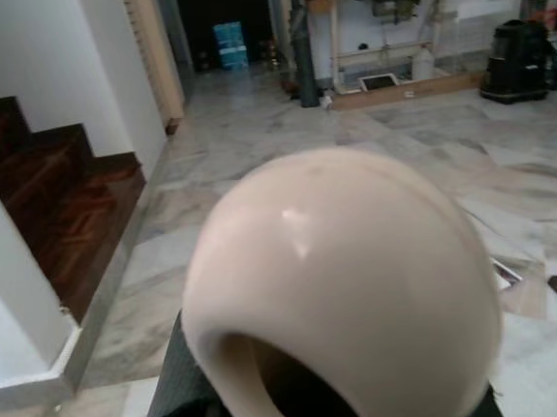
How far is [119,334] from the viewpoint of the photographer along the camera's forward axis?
113.1 cm

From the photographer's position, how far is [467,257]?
60 millimetres

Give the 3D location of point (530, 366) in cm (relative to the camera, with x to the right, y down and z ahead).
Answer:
(56.4, 35.4, 88.6)

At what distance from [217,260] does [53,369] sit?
1.098m

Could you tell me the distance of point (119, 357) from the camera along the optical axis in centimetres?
106.0

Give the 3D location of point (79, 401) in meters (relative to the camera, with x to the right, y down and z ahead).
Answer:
(-0.489, 0.474, 0.963)

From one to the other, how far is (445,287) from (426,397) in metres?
0.016

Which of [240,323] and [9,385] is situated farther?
[9,385]

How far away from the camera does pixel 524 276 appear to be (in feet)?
3.606

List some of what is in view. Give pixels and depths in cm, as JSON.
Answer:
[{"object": "handle", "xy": [340, 291], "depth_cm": 5.2}]

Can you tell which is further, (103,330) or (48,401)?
(103,330)

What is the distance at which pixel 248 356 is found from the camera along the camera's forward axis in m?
0.065

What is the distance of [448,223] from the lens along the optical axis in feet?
0.200

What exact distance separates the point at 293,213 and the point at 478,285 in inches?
1.21

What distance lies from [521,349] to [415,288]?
1071 millimetres

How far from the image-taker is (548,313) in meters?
0.988

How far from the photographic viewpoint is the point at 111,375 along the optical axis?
3.319ft

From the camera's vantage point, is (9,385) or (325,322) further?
(9,385)
